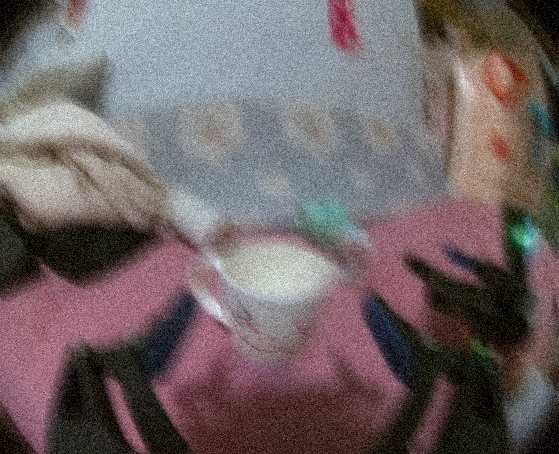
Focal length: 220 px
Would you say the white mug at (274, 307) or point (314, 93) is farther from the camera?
point (314, 93)
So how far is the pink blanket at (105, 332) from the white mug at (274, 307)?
about 20.6 centimeters
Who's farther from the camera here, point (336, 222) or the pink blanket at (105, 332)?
point (336, 222)
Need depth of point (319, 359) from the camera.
about 18.6 centimeters
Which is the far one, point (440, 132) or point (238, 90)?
point (440, 132)
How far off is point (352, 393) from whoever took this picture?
about 14.6 centimeters
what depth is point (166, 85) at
about 49.8 centimeters
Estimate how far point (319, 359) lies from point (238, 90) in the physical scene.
about 71.9 centimeters
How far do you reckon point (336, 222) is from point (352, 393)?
about 33.3 centimeters
